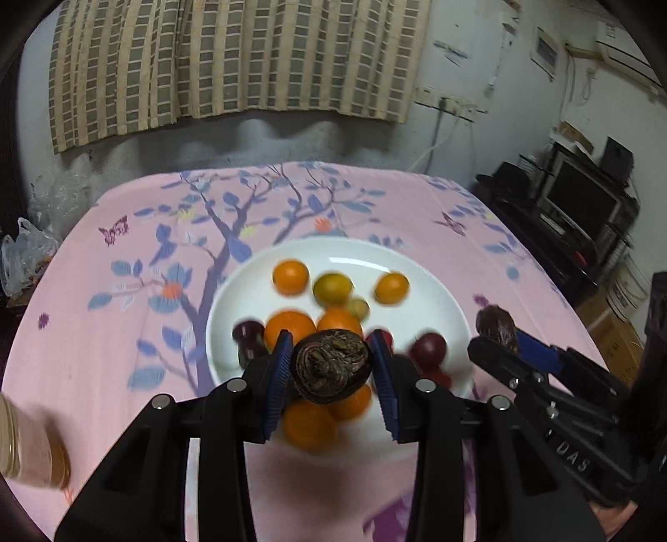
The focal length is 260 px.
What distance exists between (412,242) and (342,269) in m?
0.15

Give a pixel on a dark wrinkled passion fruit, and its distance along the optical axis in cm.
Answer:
(332, 367), 10.2 cm

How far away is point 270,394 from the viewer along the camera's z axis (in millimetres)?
78

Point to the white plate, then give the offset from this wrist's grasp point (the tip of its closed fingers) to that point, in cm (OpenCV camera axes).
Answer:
[442, 304], offset (12.8, 0.0, 14.0)

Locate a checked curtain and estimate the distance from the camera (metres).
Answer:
[234,63], 0.531 metres

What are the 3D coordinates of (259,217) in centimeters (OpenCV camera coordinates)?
(-10.7, -8.7, 37.2)

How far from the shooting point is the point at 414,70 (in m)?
0.63

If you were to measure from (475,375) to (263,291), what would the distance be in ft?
0.82

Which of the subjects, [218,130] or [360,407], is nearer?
[360,407]

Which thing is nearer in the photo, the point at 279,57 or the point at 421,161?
the point at 279,57

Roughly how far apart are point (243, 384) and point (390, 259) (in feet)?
0.87

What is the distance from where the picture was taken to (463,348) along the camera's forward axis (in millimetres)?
224

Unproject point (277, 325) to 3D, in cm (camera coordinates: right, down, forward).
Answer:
(-4.3, 4.2, 20.7)

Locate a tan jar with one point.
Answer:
[29, 450]

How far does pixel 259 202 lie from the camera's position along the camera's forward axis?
1.318 feet

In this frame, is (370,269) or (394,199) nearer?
(370,269)

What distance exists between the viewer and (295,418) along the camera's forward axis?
0.490 ft

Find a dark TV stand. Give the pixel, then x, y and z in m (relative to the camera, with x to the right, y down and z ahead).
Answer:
(529, 226), at (0.843, -0.205, 0.829)

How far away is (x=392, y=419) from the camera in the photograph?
71 millimetres

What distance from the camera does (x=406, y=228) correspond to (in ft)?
1.37

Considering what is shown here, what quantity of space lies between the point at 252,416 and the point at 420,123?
1.15 m

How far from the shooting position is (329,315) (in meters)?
0.22
